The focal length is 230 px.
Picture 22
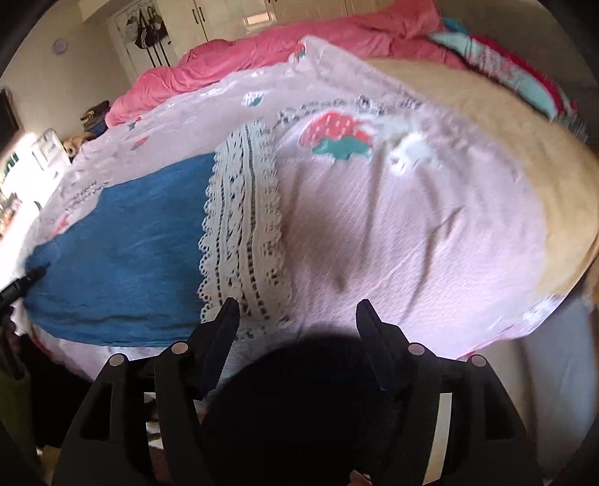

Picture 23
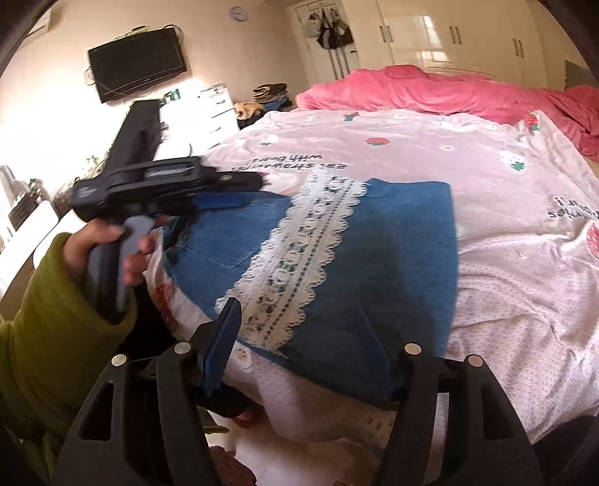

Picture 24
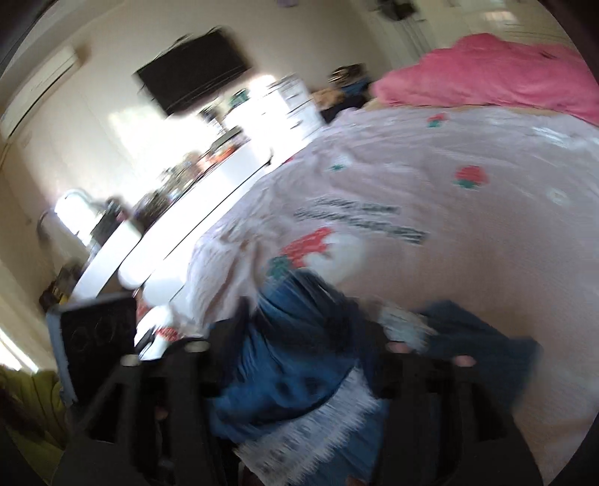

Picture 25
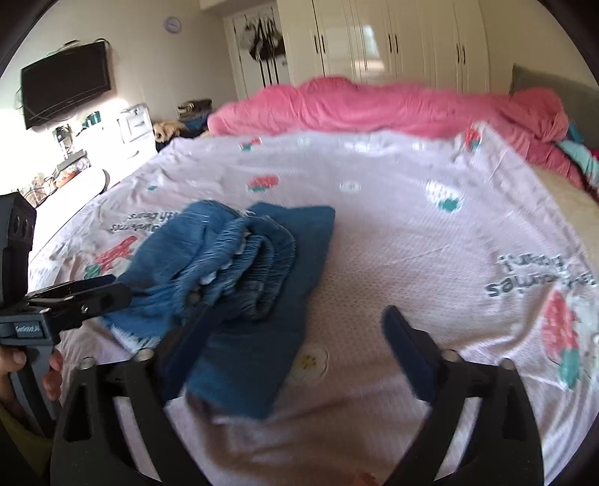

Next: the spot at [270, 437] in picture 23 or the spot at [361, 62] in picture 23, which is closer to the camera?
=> spot at [270, 437] in picture 23
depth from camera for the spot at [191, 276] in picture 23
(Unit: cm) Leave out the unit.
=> 22.3
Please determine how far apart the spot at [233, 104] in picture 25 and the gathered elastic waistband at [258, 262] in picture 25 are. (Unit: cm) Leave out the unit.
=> 84.9
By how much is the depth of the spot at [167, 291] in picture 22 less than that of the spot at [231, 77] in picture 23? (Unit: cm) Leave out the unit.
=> 161.5
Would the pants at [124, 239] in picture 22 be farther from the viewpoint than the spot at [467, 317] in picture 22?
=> Yes.
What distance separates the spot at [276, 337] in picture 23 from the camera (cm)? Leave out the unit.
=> 15.7
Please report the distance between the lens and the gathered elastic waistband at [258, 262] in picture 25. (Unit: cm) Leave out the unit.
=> 19.4
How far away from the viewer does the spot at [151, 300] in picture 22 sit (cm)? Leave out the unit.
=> 15.3
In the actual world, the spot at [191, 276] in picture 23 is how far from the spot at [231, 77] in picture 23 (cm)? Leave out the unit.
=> 237.8
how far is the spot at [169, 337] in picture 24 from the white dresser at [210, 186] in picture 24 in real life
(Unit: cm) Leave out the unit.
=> 97.3
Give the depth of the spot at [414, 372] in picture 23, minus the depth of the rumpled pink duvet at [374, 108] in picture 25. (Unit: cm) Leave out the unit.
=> -54.9
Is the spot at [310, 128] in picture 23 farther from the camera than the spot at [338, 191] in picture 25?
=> Yes.
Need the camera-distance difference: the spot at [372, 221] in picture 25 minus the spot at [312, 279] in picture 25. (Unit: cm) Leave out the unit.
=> 7.0
